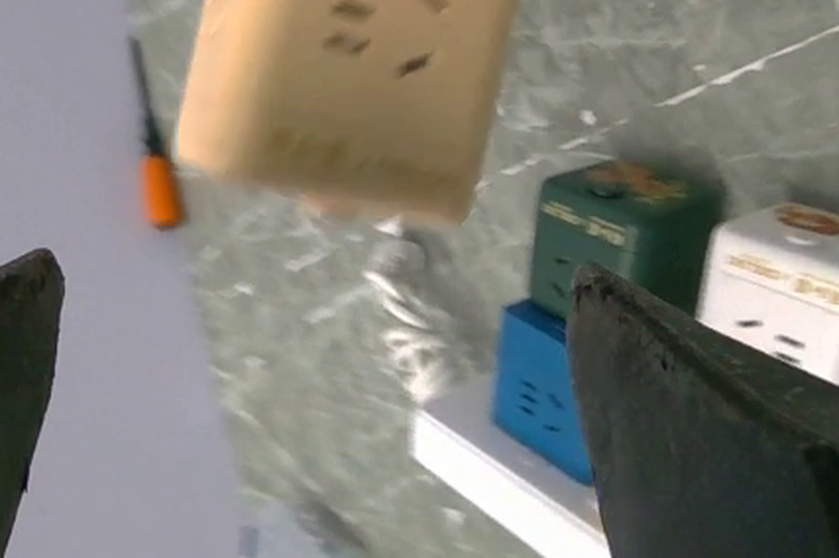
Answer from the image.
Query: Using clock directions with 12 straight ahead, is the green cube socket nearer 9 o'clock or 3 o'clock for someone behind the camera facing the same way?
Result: 3 o'clock
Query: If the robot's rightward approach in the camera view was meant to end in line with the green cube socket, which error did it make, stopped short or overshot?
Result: stopped short
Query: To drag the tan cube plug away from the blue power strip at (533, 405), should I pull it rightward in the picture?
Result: no
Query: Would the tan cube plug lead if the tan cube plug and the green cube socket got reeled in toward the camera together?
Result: yes
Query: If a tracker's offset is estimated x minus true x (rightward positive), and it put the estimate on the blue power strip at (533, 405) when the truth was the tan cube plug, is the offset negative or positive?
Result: positive
